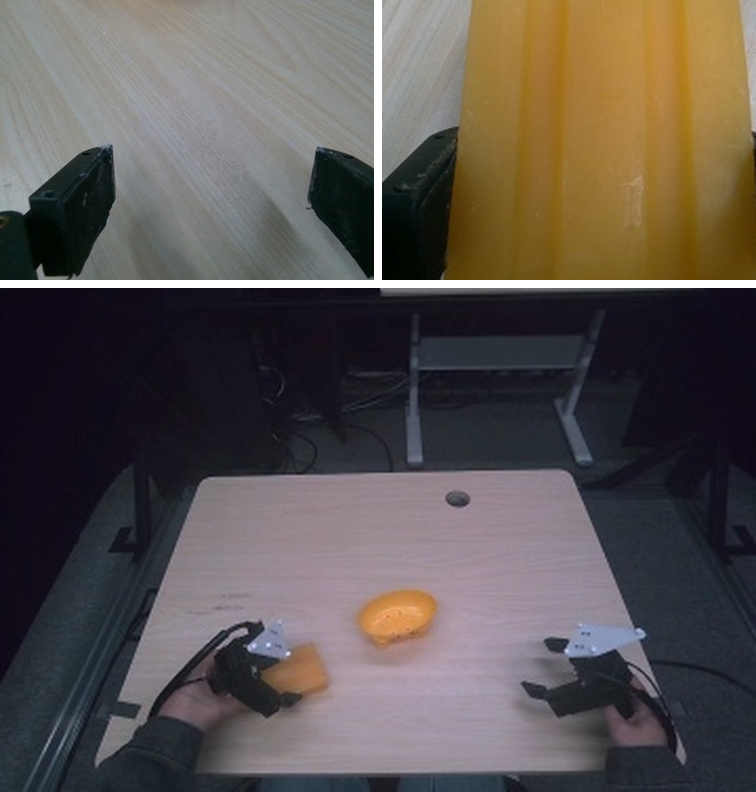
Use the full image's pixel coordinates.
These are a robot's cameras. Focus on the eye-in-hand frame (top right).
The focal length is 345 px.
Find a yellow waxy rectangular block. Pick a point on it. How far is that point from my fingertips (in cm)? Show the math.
Where the fingertips would meet: pixel (593, 147), depth ≈ 11.4 cm
Yellow waxy rectangular block: pixel (601, 149), depth ≈ 7.2 cm
Ahead = object depth - fingertip depth = 7.2 - 11.4 = -4.2 cm
Right of the fingertips ≈ -0.2 cm
Down from the fingertips ≈ -0.2 cm
Straight-line distance = sqrt(ahead^2 + right^2 + down^2) = sqrt((-4.2)^2 + (-0.2)^2 + (-0.2)^2) = 4.2 cm
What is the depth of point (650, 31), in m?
0.091
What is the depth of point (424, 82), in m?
0.120
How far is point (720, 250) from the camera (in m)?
0.069
